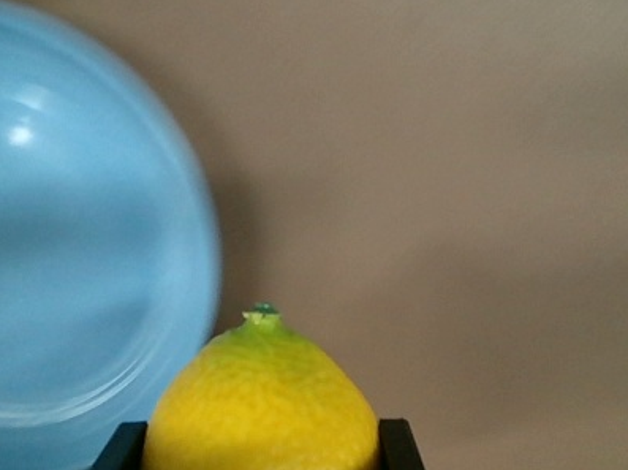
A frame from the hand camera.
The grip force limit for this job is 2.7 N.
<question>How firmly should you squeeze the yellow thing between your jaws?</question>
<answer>Gently, to avoid bruising it</answer>
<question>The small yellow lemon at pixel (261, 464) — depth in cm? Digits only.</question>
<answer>11.8</answer>
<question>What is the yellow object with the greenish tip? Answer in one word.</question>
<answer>Lemon</answer>
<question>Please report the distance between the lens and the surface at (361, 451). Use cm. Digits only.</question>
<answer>12.9</answer>
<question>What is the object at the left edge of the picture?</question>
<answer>It is a light blue bowl.</answer>
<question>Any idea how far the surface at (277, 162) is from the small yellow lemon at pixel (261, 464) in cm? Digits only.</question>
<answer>15.5</answer>
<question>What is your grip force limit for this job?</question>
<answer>2.7 N</answer>
